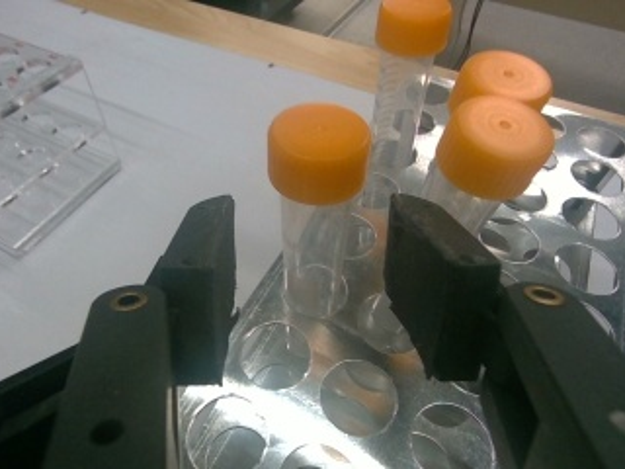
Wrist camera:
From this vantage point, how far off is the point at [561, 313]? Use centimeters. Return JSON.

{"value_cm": 6.9}

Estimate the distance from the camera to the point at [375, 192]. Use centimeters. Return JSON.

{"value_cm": 15.5}

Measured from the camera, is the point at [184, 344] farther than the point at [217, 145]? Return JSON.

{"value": false}

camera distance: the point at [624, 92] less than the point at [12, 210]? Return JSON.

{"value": false}

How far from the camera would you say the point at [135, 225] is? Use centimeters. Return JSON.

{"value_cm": 22.9}

